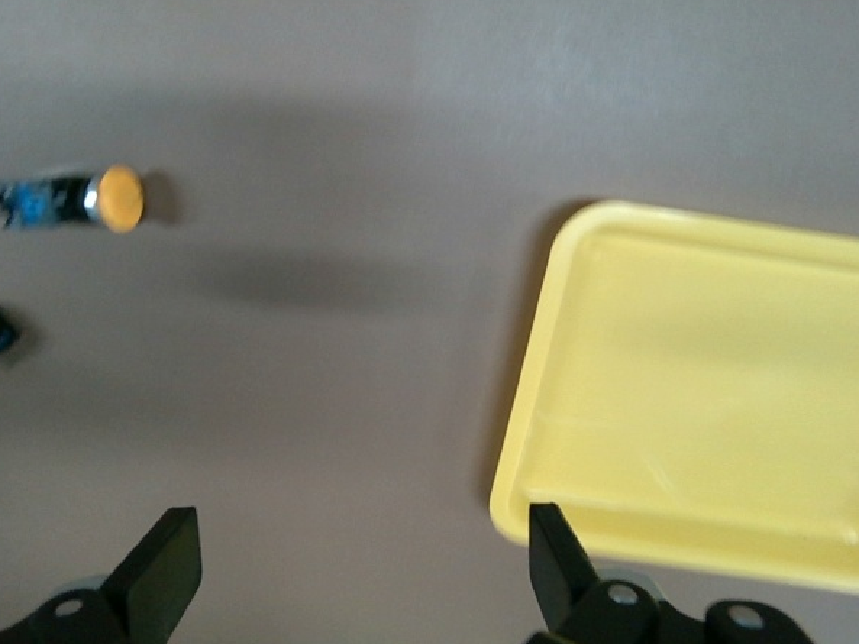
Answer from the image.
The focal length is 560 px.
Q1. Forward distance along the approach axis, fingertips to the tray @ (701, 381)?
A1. 9.3 in

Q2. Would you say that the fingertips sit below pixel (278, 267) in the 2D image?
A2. yes

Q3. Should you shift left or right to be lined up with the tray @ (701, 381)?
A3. right

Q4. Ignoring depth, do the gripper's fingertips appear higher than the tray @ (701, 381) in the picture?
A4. no

